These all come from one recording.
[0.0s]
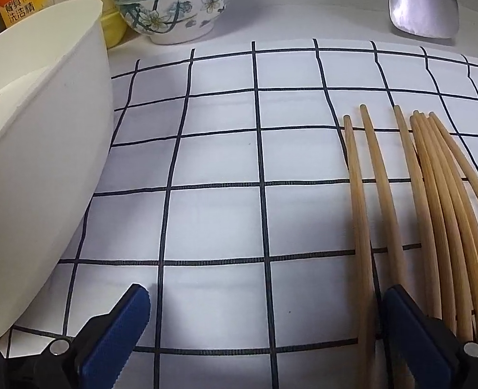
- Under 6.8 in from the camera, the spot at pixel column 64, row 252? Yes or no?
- yes
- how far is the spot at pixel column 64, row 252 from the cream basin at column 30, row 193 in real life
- 2.1 in
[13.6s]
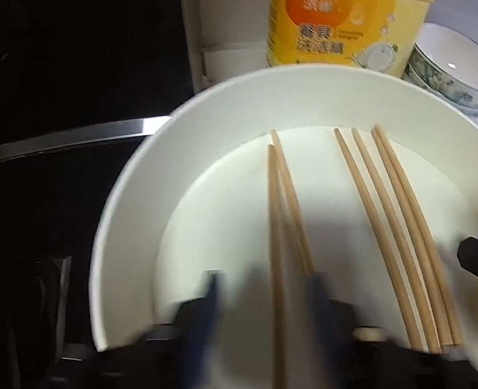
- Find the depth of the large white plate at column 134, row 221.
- 6.0 in
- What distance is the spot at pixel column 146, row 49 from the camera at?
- 8.2 in
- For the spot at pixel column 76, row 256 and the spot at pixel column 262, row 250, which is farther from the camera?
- the spot at pixel column 76, row 256
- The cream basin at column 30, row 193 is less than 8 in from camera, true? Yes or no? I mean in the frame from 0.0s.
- yes
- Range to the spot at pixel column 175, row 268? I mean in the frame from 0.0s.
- 4.8 in
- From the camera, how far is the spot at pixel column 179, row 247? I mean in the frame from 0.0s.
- 5.0 in
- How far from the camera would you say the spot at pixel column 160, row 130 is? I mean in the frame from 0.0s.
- 6.8 in
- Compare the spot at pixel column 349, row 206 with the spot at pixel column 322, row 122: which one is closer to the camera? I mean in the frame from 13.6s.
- the spot at pixel column 349, row 206
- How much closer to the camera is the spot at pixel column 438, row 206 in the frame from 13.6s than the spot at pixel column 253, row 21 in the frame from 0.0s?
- 2.9 in
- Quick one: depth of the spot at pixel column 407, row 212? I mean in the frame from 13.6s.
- 7.3 in
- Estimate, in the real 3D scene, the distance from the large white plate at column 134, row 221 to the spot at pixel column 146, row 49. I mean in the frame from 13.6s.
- 5.8 in
